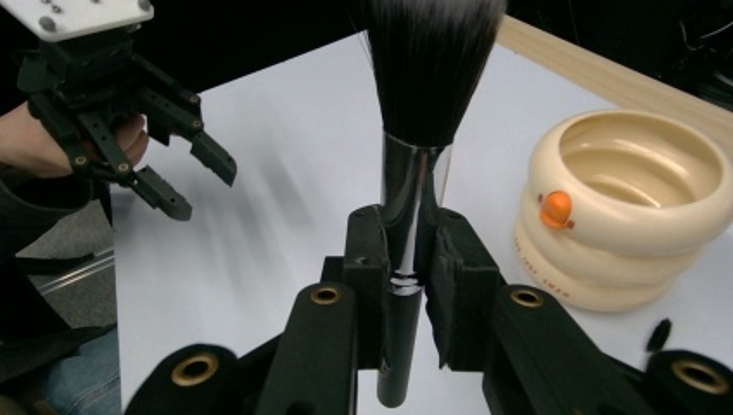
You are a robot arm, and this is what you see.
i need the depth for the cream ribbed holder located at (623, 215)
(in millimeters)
185
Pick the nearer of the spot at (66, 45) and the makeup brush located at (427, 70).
makeup brush located at (427, 70)
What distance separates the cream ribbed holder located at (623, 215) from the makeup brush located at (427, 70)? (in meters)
0.172
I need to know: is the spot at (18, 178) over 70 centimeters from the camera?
No.
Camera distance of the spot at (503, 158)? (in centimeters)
35.4
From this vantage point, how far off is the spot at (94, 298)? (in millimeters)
1131
